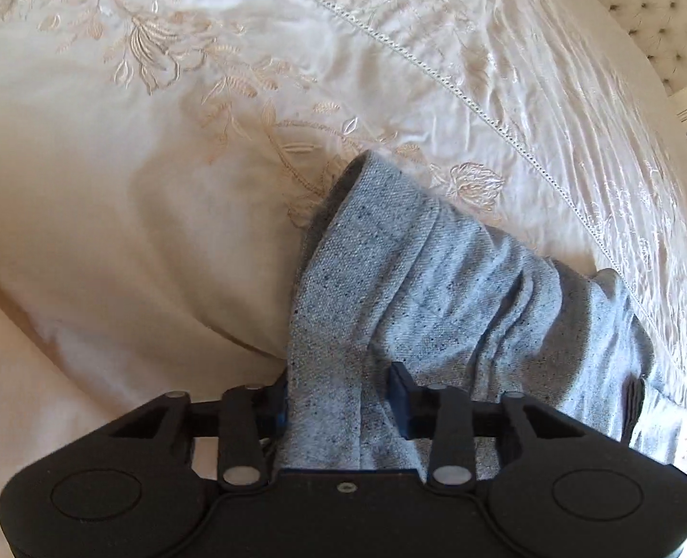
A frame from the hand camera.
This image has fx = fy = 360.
**distance camera the spot at (103, 362)**
0.114 metres.

**distance camera the spot at (332, 46)**
0.206 metres.

**distance camera the spot at (158, 336)**
0.126 metres.

**distance camera the spot at (430, 349)**
0.155 metres.

**distance camera the spot at (466, 256)**
0.162 metres.

**distance camera the spot at (523, 527)**
0.043 metres.

